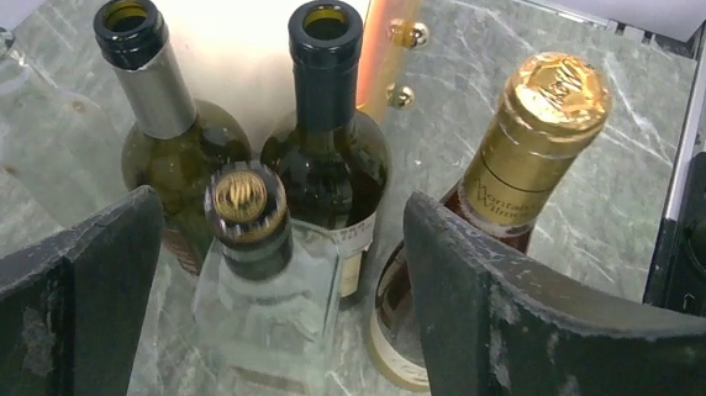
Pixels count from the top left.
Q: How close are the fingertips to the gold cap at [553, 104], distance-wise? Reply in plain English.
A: About 79 mm from the gold cap at [553, 104].
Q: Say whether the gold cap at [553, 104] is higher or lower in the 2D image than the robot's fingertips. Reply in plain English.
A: In the 2D image, the gold cap at [553, 104] appears higher than the robot's fingertips.
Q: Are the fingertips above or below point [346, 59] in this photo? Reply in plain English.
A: In the photo, the fingertips are below point [346, 59].
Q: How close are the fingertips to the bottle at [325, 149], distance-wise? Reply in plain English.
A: About 111 mm from the bottle at [325, 149].
